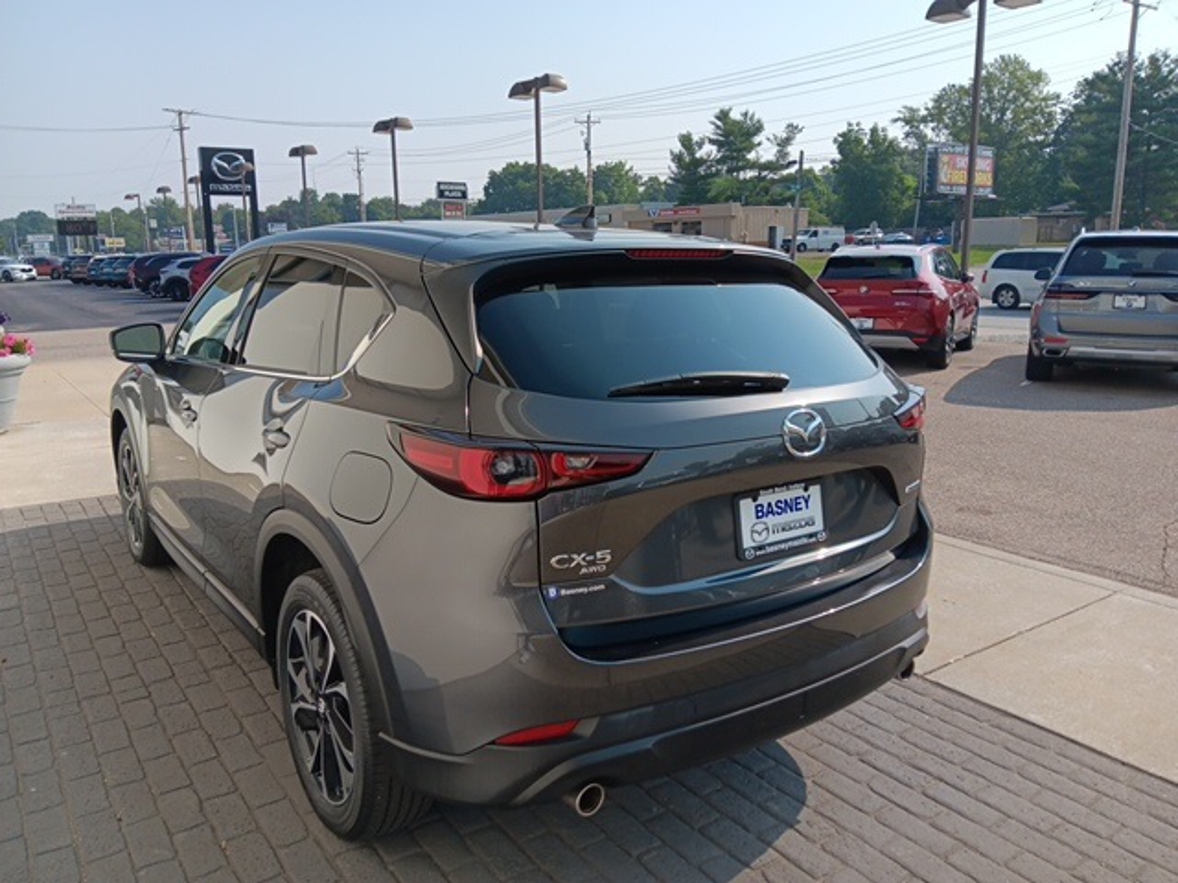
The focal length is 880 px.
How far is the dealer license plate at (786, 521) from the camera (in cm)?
212.8
